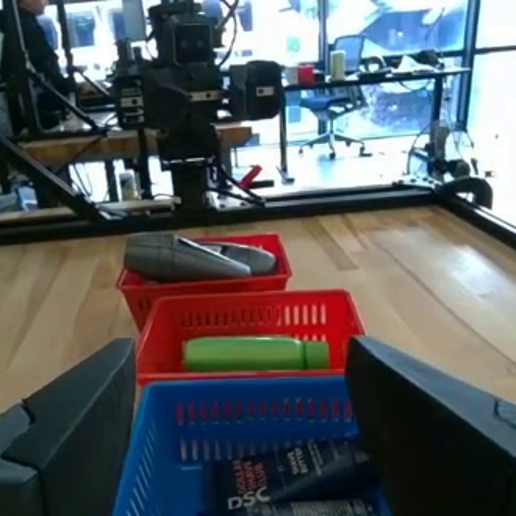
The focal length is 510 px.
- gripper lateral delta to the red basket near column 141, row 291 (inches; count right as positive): -2.5
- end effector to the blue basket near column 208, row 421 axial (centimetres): 16.1
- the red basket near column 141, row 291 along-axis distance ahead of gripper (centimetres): 30.3
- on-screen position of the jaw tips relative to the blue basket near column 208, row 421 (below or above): above
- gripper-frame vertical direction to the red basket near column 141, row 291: down
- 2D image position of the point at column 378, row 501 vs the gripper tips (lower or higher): lower
